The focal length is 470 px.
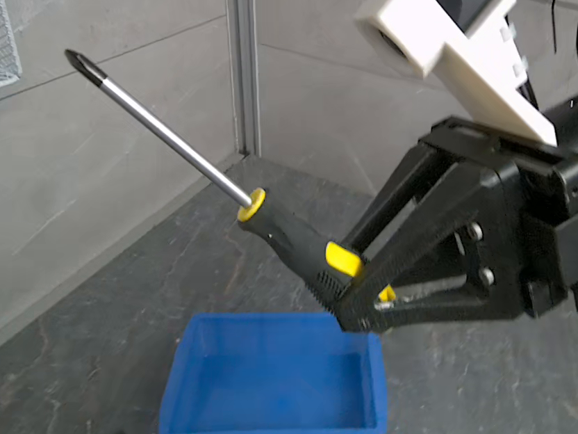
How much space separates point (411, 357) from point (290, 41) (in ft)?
1.72

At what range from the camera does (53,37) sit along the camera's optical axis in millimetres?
577

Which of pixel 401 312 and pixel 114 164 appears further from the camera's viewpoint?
pixel 114 164

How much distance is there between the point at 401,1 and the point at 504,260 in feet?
0.34

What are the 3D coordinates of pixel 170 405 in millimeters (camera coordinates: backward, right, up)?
(-455, -102, -159)

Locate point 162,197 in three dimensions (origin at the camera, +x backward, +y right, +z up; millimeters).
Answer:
(-800, -195, 32)

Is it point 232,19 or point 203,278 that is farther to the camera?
point 232,19

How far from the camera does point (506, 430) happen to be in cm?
47.1

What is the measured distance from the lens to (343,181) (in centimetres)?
86.5

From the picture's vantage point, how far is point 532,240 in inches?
6.86

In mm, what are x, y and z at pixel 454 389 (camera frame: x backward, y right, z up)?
(-513, 191, -182)

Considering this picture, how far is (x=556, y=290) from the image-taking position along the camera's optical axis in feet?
0.59

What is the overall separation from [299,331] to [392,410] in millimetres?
128

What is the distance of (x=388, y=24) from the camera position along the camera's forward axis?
0.16 metres

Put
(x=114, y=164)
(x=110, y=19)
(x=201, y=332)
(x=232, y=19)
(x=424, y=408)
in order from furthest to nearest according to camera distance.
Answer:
(x=232, y=19)
(x=114, y=164)
(x=110, y=19)
(x=201, y=332)
(x=424, y=408)

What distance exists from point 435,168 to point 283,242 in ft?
0.25

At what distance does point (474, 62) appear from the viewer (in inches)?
6.52

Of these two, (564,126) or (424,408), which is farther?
(424,408)

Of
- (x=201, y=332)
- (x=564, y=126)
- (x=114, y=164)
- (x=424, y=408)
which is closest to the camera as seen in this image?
(x=564, y=126)

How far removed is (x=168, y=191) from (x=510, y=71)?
68.6 cm

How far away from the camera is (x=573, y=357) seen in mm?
535

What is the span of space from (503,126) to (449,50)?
0.04 meters

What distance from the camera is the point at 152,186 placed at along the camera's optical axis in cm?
77.2
